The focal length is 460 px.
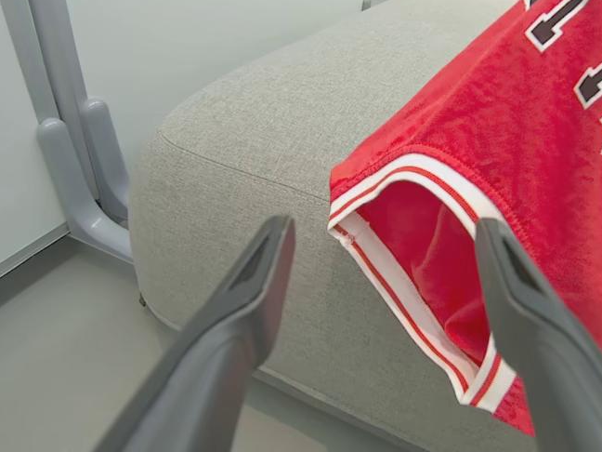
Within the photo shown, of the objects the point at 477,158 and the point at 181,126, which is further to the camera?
the point at 181,126

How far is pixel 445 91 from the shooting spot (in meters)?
0.21

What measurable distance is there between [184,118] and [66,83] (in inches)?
11.50

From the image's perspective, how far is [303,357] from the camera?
0.44 m

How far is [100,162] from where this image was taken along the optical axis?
73.2 centimetres

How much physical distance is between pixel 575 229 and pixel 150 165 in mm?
391

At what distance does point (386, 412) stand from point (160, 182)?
0.32 m

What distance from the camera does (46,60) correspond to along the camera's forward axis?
63.2 centimetres

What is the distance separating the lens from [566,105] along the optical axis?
176 mm

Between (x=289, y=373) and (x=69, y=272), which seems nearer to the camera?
(x=289, y=373)

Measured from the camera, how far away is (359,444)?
54.5 cm

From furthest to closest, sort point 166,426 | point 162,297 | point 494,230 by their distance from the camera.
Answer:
point 162,297 > point 494,230 > point 166,426

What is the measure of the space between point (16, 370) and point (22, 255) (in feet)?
0.54

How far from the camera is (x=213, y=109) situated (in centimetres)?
46.6

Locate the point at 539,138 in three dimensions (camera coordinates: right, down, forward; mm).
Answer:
(105, -40, 182)

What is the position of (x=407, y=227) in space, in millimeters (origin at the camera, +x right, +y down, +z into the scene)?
(62, 0, 249)

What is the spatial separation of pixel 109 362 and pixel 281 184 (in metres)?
0.40

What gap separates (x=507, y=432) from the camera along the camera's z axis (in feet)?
1.17

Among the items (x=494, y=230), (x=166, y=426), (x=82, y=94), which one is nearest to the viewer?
(x=166, y=426)

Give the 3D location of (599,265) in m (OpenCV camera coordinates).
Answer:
(0.130, 0.017, 0.175)

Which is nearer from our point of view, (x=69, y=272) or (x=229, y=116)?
(x=229, y=116)

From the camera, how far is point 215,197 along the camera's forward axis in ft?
1.38

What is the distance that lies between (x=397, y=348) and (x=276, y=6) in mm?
852
